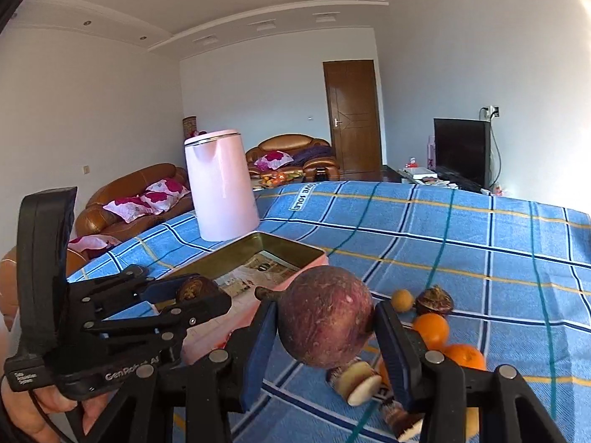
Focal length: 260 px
> From this photo, how wide is the round dark purple-brown fruit at 324,327? Roughly is fine.
about 0.04 m
